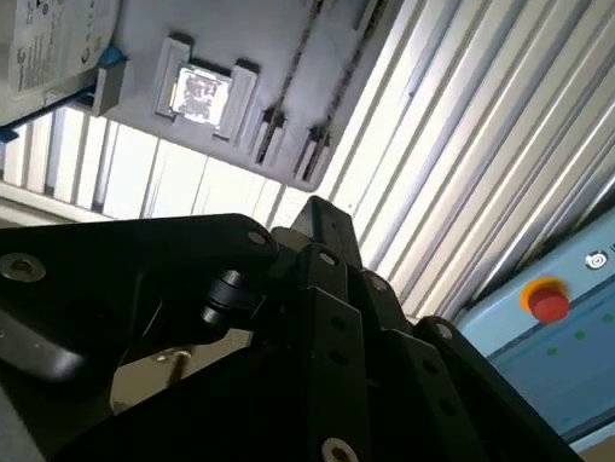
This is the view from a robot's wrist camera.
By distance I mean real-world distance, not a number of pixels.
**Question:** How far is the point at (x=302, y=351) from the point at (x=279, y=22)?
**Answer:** I get 28.5 cm.

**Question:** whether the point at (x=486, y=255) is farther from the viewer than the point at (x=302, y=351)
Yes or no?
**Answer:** yes

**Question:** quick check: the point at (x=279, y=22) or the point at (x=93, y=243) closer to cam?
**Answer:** That would be the point at (x=93, y=243).

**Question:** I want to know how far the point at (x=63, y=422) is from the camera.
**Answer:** I'd say 6.4 cm.

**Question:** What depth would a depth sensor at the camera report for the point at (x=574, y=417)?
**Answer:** That's 46.7 cm.

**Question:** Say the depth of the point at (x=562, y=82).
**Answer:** It's 34.3 cm away.

